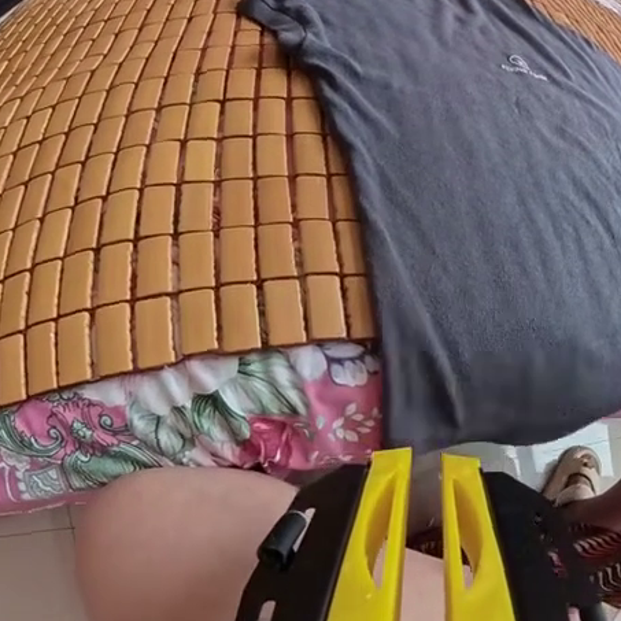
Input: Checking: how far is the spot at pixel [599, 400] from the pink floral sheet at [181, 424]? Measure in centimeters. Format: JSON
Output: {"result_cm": 37.0}
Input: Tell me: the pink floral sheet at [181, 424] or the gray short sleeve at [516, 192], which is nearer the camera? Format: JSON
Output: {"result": "pink floral sheet"}
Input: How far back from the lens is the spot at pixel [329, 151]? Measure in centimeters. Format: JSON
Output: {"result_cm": 35.2}
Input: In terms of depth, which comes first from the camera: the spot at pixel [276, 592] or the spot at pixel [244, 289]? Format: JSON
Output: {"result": "spot at pixel [276, 592]"}
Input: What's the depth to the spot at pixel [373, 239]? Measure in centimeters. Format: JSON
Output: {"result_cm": 30.6}
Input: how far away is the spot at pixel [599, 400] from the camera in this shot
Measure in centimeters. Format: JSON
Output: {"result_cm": 29.5}
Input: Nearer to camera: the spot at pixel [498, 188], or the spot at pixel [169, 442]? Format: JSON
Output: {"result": "spot at pixel [169, 442]"}
